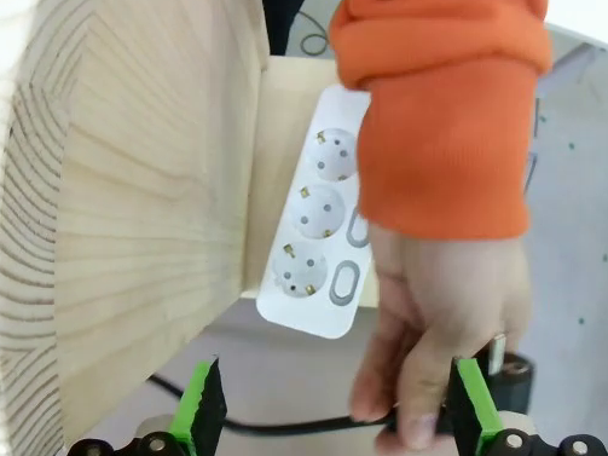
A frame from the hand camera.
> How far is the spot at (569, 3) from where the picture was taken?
42.3 cm.
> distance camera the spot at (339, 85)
31.4 cm.
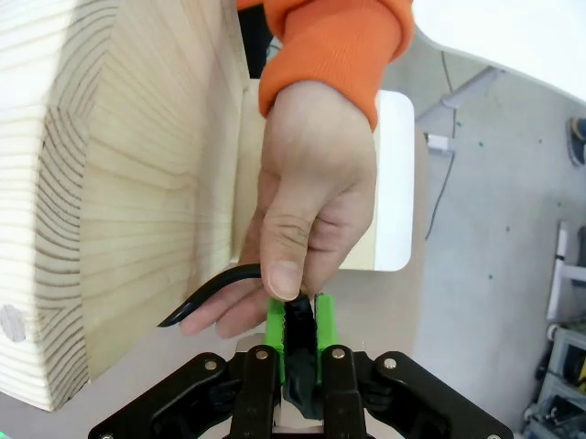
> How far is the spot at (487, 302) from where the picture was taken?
133.8 cm.
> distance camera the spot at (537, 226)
135.4 cm.
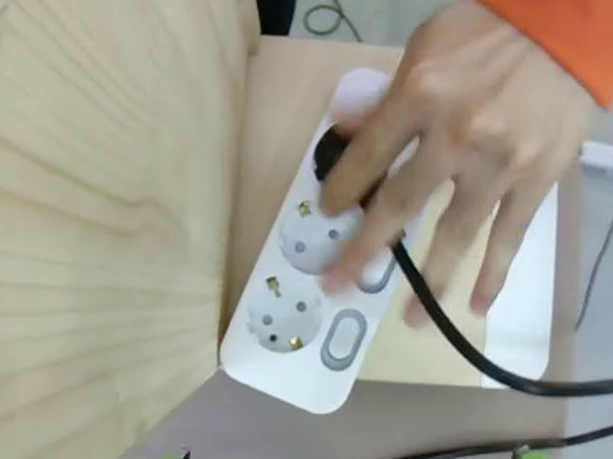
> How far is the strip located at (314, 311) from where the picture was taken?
28.7 cm.
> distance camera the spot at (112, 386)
14.6 cm.
